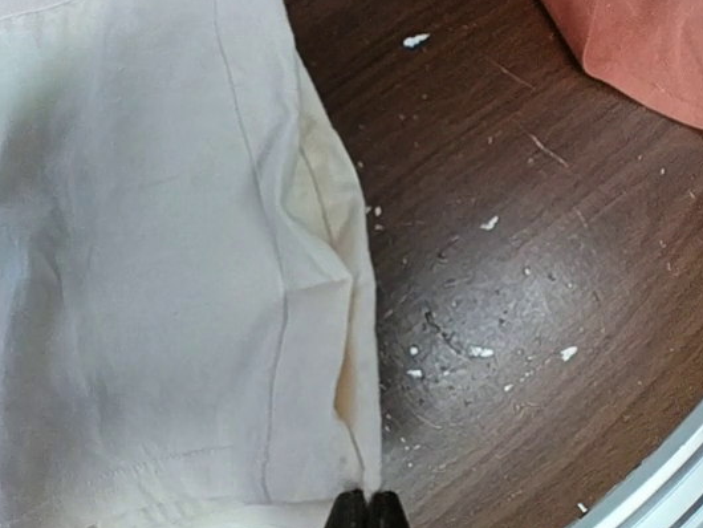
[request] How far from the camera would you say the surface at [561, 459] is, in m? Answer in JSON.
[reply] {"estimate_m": 0.142}
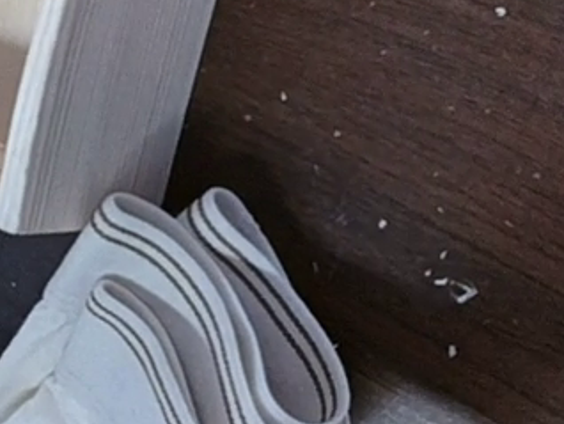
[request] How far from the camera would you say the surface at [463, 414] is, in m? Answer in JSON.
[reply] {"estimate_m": 0.123}
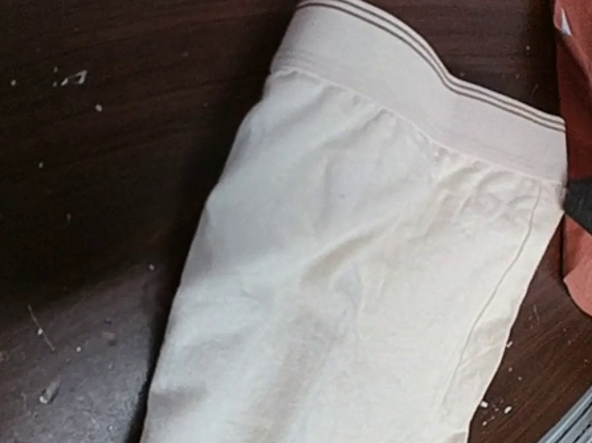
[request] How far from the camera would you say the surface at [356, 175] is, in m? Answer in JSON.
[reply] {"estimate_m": 0.166}
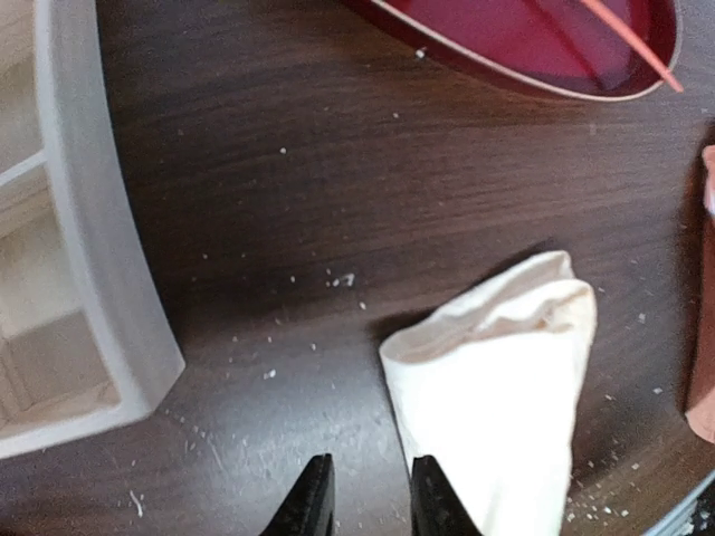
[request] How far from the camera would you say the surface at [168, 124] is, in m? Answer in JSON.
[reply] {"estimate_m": 0.133}
